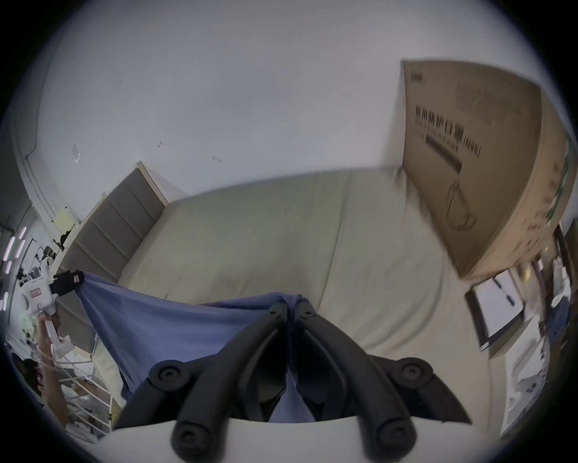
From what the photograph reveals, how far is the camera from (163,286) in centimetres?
52.3

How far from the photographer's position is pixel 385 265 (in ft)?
1.32

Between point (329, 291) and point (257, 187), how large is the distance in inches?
24.50

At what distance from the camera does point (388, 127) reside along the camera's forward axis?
58.6cm

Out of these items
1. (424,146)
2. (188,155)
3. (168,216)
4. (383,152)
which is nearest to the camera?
(424,146)

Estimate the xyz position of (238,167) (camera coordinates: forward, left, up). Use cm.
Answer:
(84.5, 26.5, 34.1)

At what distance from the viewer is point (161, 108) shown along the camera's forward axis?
0.58 metres

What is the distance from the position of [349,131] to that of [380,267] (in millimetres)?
584

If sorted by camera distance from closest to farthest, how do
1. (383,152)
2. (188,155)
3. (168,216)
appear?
(383,152), (188,155), (168,216)

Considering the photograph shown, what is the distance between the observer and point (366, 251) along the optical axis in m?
0.45

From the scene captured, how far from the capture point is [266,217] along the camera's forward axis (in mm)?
643

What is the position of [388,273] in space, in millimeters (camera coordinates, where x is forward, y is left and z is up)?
(384, -254, -106)

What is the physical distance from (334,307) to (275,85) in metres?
0.80

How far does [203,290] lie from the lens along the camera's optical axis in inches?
18.87

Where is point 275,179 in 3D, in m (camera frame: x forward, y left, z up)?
(0.834, 0.066, 0.263)

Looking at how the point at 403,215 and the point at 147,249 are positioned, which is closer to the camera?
the point at 403,215

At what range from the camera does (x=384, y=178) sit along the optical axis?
652 millimetres

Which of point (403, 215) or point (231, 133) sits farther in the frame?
point (231, 133)

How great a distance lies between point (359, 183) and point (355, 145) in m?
0.20

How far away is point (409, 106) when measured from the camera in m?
0.46

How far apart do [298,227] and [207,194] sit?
0.67m

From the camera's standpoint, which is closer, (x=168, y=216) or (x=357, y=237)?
(x=357, y=237)
